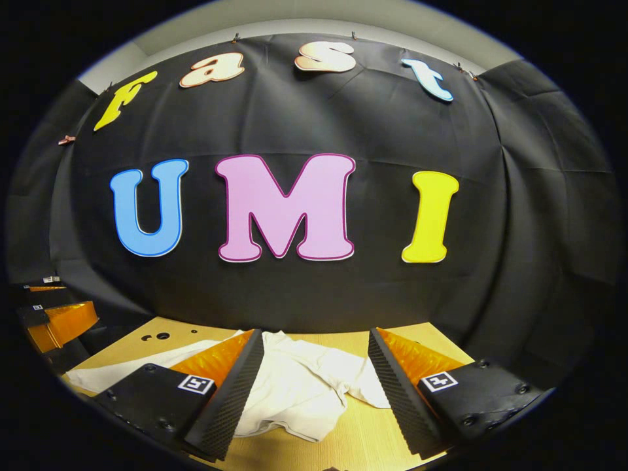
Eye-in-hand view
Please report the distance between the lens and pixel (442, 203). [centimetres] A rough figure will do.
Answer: Around 55 centimetres.
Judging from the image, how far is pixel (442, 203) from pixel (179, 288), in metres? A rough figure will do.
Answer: About 0.89 metres.
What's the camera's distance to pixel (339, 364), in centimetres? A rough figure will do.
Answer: Somewhere near 46 centimetres.
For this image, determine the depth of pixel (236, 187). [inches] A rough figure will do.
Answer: Depth: 20 inches.
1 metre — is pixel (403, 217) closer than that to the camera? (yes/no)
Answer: Yes
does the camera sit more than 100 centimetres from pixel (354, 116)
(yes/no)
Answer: No
